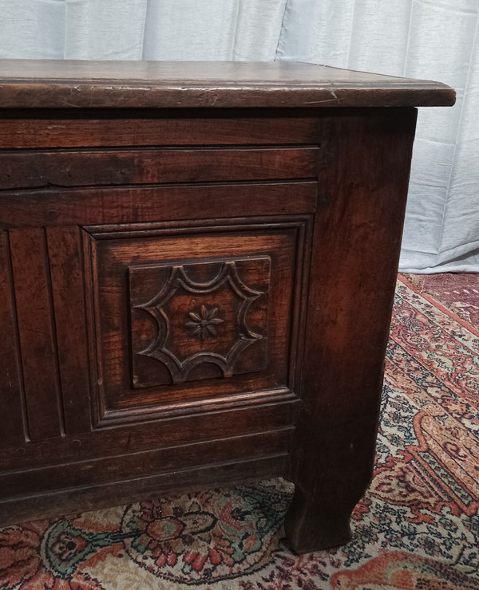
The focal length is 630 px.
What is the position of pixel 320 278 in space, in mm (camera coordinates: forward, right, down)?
(917, 118, -24)

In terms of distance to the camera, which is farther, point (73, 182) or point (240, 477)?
point (240, 477)

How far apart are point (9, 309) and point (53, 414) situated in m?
0.17

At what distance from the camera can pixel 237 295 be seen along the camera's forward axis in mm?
895

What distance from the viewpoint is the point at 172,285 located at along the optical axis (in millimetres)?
860

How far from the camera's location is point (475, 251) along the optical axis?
271 centimetres

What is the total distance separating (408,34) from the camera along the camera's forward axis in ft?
7.56

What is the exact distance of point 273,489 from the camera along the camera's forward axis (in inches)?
50.3

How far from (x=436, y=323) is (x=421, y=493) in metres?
0.93

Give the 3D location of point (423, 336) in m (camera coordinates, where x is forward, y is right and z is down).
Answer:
(2.01, 0.59, 0.13)

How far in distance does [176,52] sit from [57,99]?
124 centimetres

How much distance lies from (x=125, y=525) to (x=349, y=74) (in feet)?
2.89

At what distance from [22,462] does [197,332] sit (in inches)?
12.2

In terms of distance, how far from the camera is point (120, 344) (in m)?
0.88

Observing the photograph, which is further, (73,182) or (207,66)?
(207,66)

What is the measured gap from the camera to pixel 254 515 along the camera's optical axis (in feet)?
3.93

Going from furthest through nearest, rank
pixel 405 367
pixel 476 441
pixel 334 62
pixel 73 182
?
1. pixel 334 62
2. pixel 405 367
3. pixel 476 441
4. pixel 73 182

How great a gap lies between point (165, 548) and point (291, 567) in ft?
0.73

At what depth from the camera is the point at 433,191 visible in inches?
100

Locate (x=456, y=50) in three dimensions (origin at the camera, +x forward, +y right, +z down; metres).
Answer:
(2.37, 0.81, -0.92)

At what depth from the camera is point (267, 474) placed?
103 cm

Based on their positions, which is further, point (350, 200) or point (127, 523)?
point (127, 523)

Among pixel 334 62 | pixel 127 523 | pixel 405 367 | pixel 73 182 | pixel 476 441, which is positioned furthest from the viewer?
pixel 334 62
